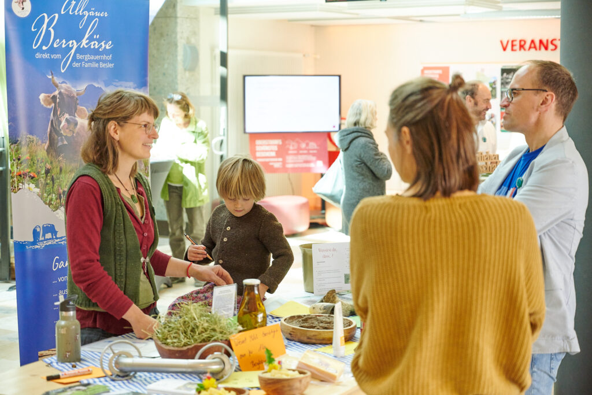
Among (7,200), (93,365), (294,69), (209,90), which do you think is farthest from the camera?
(294,69)

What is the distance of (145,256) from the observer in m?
2.18

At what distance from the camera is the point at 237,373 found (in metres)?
1.76

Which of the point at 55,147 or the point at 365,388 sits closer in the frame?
the point at 365,388

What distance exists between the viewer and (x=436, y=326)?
122 centimetres

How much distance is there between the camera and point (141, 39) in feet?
12.4

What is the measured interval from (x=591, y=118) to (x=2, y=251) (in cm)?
467

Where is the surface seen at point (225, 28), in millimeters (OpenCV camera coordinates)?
(-698, -1664, 6391)

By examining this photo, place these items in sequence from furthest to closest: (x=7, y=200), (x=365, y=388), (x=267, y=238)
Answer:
(x=7, y=200)
(x=267, y=238)
(x=365, y=388)

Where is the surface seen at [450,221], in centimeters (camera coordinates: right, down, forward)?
(28, 4, 118)

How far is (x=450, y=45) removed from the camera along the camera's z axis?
1026 centimetres

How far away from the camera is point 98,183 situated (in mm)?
2004

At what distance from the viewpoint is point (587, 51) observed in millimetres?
2826

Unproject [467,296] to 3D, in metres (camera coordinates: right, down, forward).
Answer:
(0.32, 0.18, 1.21)

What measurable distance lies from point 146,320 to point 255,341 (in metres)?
0.38

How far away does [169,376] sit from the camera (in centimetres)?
173

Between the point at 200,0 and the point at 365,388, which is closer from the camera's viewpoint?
the point at 365,388

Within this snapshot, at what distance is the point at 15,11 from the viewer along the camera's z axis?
3189mm

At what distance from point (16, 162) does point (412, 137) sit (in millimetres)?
2606

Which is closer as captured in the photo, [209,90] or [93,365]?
[93,365]

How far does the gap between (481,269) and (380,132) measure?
9.69 metres

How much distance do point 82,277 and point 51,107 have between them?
5.72ft

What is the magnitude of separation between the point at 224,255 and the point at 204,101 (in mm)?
4078
